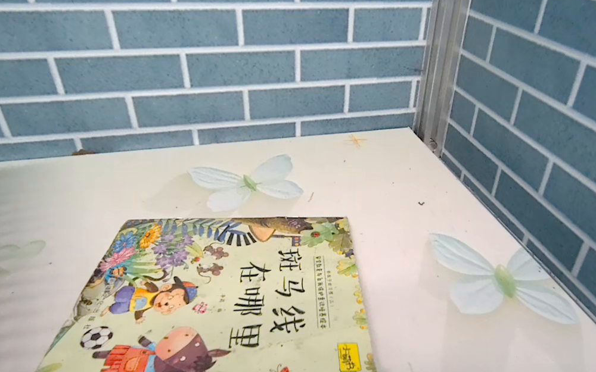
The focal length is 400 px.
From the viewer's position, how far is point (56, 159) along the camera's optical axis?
0.44 m

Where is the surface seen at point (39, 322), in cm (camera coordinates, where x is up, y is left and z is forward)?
(-8.2, 16.3, 26.5)

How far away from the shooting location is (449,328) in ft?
0.84

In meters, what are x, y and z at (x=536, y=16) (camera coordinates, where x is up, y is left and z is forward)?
(0.145, -0.219, 0.355)

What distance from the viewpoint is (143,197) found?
38.5cm

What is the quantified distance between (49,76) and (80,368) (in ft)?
1.02

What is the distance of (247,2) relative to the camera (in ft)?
1.38

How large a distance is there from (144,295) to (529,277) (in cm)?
28.2

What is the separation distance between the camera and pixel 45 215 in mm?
363

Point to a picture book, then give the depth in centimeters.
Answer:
(208, 317), 26.1 centimeters

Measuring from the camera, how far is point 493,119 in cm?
42.6

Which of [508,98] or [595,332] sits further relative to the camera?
[508,98]

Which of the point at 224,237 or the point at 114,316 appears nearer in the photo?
the point at 114,316

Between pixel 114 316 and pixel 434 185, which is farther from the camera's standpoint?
pixel 434 185

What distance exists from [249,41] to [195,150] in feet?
0.42

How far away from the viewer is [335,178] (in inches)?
16.40

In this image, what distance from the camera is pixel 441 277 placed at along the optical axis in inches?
11.61

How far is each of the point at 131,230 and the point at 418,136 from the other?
0.36 meters
